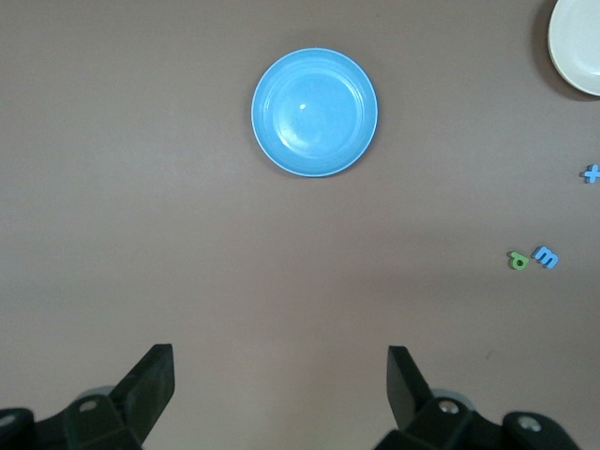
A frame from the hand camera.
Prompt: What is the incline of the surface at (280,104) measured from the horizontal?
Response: 9 deg

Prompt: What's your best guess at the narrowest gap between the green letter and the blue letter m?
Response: 0.5 inches

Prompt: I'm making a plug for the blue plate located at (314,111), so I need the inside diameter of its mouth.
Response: 7.3 inches

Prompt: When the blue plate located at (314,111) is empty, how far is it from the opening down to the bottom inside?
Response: 0.7 inches

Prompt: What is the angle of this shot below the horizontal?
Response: 84 deg

